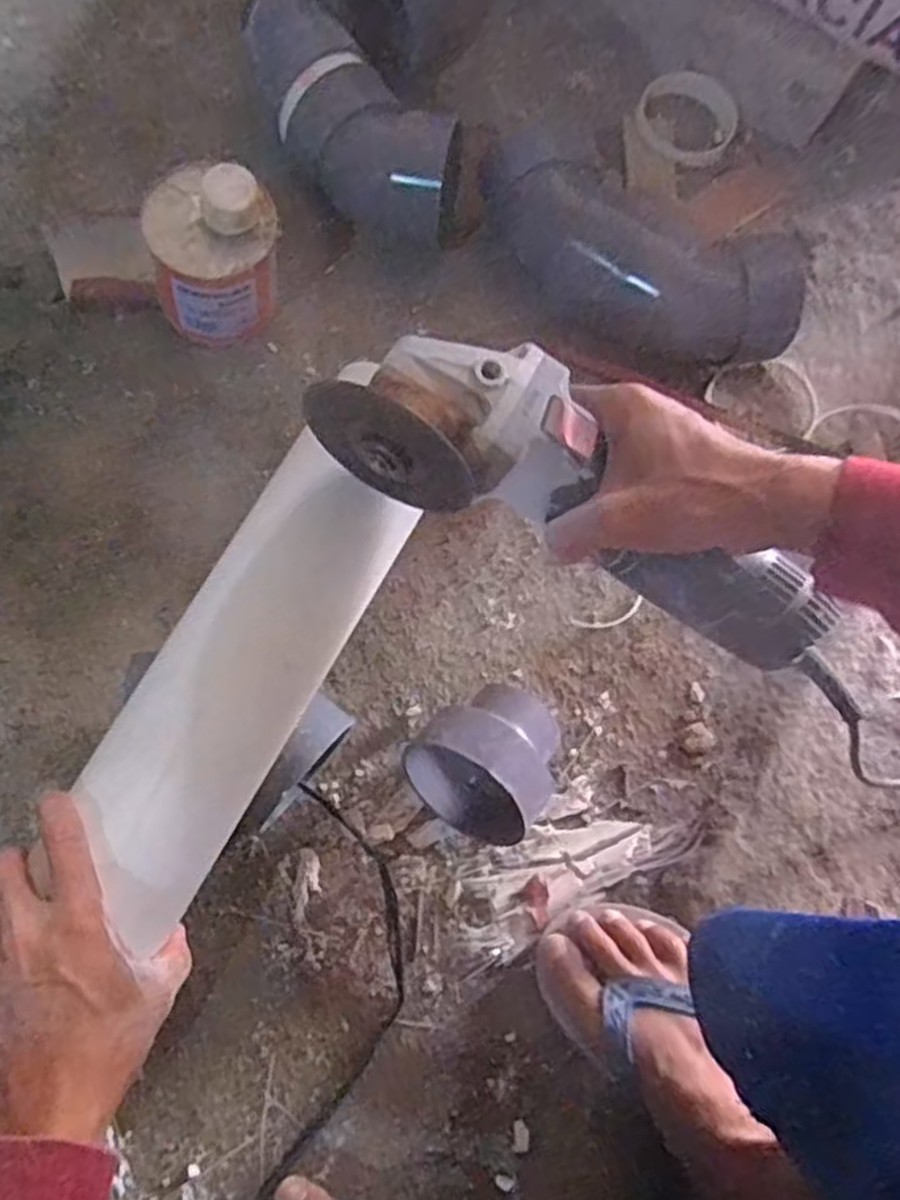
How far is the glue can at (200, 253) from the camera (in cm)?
62.9
